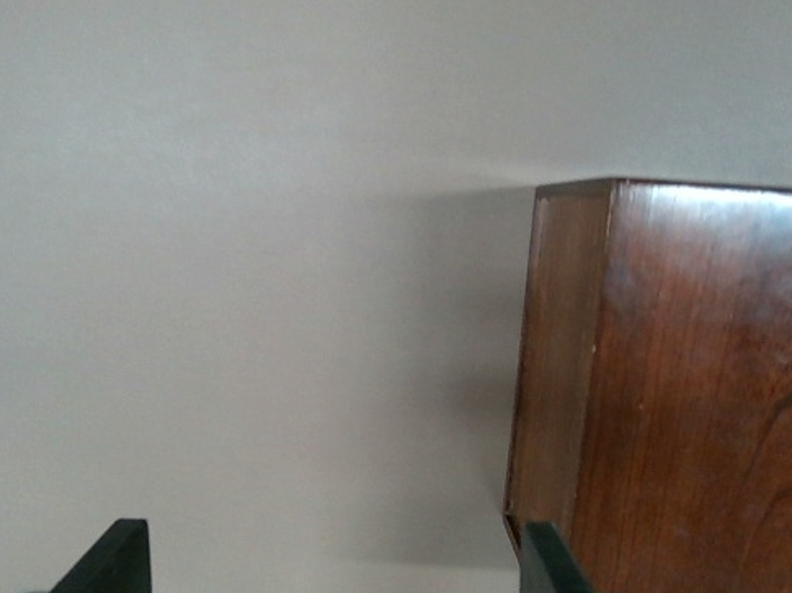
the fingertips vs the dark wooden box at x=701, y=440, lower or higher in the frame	lower
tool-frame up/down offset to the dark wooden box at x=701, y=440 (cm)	down by 4.7
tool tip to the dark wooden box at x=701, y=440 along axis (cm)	26.5
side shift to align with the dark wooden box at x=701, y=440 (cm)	right by 23.5
